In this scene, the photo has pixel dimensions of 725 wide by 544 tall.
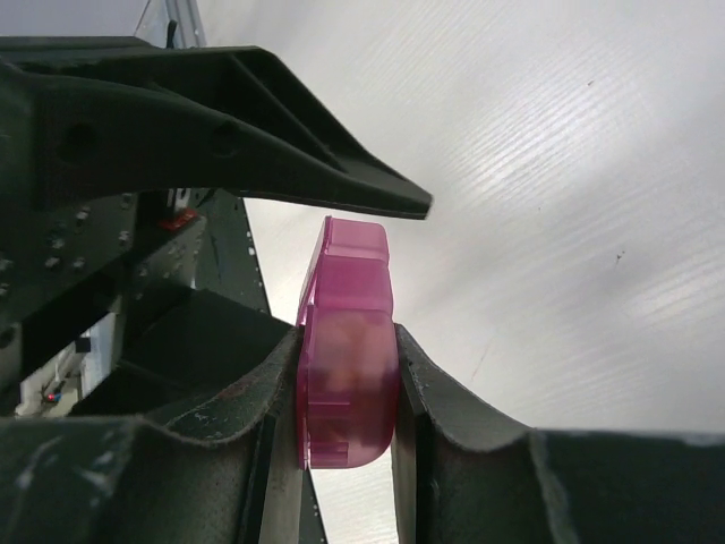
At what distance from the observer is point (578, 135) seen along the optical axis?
0.22 metres

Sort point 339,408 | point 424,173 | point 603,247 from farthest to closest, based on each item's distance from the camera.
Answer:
point 424,173 > point 603,247 > point 339,408

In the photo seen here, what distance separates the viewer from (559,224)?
8.91 inches

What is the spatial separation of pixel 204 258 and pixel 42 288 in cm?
39.1

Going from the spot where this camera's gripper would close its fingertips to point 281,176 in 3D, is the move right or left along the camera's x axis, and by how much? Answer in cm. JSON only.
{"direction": "left", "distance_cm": 1.8}

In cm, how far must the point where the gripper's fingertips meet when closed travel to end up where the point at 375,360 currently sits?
4.4

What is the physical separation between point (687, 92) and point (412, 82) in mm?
162

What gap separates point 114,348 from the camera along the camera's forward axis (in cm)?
16.1

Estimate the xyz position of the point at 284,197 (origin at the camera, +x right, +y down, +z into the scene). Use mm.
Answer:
(-22, -22, 123)

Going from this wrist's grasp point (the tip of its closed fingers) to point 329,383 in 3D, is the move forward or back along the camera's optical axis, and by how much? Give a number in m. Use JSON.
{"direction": "back", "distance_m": 0.046}

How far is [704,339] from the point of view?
18.1 centimetres

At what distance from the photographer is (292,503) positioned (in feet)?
0.31

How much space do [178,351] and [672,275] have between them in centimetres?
20.8

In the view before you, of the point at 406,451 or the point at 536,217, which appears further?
the point at 536,217

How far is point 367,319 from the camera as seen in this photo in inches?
4.56

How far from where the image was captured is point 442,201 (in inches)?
10.93

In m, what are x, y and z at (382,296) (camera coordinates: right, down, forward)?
(0.006, 0.006, 0.127)

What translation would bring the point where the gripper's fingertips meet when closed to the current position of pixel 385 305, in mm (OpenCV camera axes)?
(10, -12, -25)

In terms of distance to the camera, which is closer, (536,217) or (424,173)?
(536,217)

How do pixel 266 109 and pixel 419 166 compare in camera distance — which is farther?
pixel 419 166

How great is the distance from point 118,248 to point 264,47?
14.93 inches

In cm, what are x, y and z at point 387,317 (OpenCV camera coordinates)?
(0.7, 1.1, 11.8)

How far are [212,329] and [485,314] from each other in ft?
0.49

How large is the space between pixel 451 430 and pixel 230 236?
1.371 ft

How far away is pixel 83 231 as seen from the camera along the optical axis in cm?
11.2

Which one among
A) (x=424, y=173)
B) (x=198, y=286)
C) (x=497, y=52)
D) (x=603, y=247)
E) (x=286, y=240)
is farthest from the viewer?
(x=198, y=286)

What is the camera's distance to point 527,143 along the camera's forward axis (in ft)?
0.79
